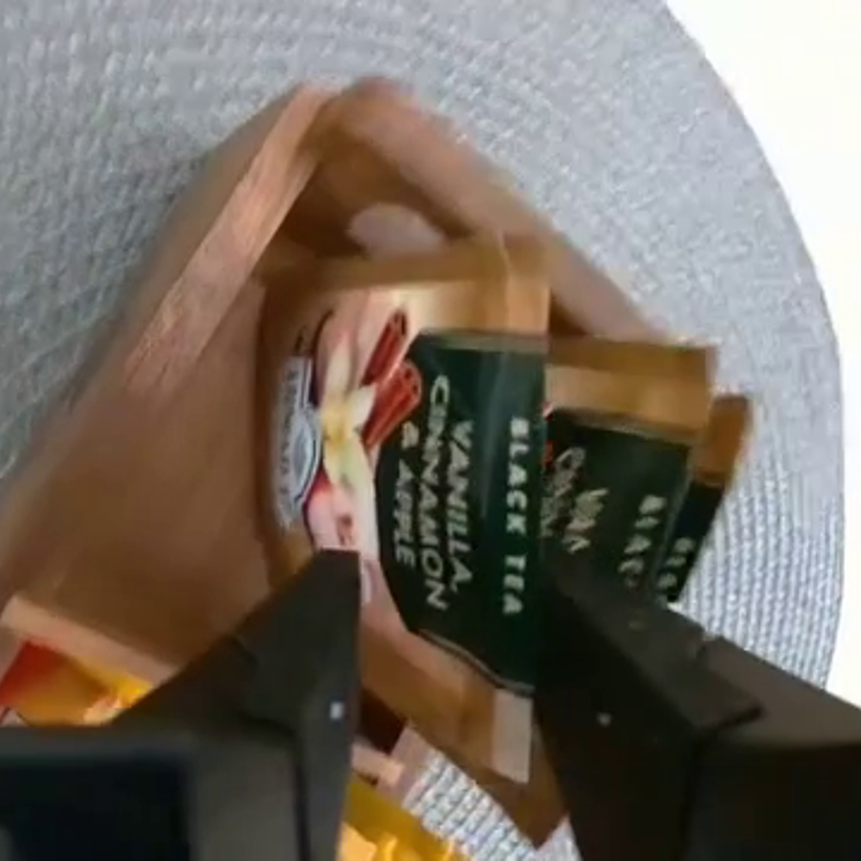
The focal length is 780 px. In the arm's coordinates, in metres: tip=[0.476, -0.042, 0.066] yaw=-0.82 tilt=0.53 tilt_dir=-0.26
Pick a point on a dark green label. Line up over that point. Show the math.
Dark green label: pixel (422, 455)
Where the gripper would land: (439, 563)
Error right in the picture ~ -0.008 m
Error up in the picture ~ 0.017 m
Picture right, in the arm's axes = (cos(yaw), sin(yaw)) = (cos(-0.82), sin(-0.82)) = (0.682, -0.731)
Picture up, in the arm's axes = (-sin(yaw), cos(yaw)) = (0.731, 0.682)
Move = error right * picture right + error up * picture up = -0.008 * (0.682, -0.731) + 0.017 * (0.731, 0.682) = (0.007, 0.017) m
New position = tip + move = (0.476, -0.042) + (0.007, 0.017) = (0.483, -0.025) m
Length of the move = sqrt(0.007**2 + 0.017**2) = 0.018 m
Lined up to begin with (within 0.02 m)? 0.018 < 0.02, so yes
